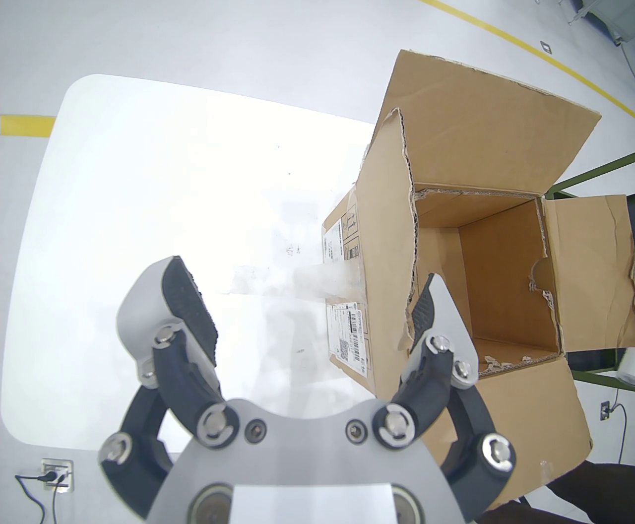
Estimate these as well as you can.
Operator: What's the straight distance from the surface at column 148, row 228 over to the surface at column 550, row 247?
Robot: I'd say 60.9 cm.
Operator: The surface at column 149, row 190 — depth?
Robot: Around 36.5 cm.
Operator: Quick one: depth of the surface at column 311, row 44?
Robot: Close to 47.9 cm.
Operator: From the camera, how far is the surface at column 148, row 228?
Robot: About 35.7 cm.
